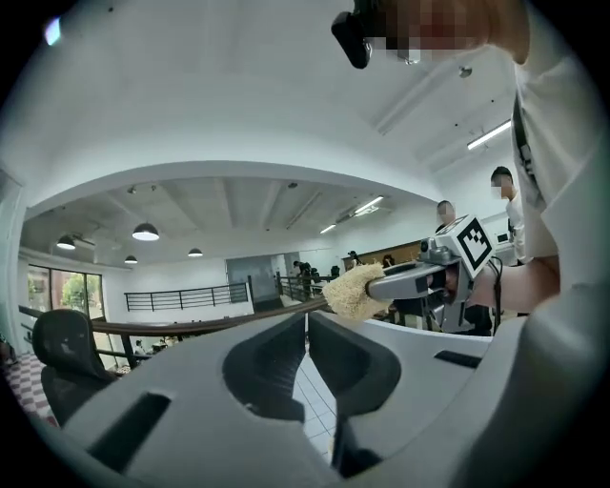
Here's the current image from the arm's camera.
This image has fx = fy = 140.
- Pick the farther one: the surface at (223, 279) or the scrubber at pixel (350, 292).
- The surface at (223, 279)
- From this vantage point, how far off is the surface at (259, 202)?
- 15.6 feet
- which is nearer, the surface at (404, 204) or the surface at (319, 129)
- The surface at (319, 129)
- The surface at (220, 217) — depth?
- 16.7 feet
- Check whether the distance from the camera to the surface at (355, 313) is below 0.3 feet. (Y/N)
- N
- Please estimate how far the surface at (259, 202) lies from the scrubber at pixel (350, 292).
- 16.7 feet
- I want to know how far the surface at (204, 233) is from the camera.
- 18.3 feet
